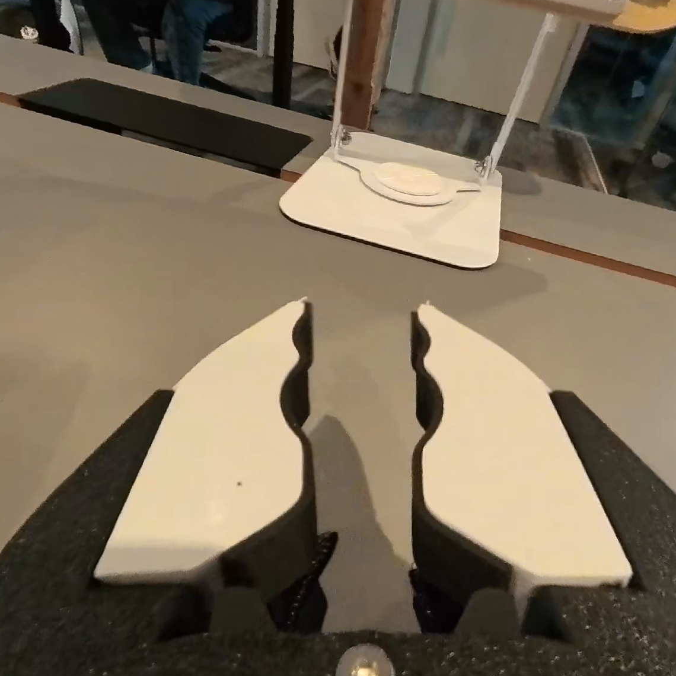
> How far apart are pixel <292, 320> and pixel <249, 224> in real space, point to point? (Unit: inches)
9 in
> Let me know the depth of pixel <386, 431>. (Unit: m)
0.21 m
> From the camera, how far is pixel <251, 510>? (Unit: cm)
7 cm
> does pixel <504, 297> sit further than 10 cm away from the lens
Yep
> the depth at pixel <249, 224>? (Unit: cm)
34 cm
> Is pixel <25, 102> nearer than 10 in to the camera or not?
Nope
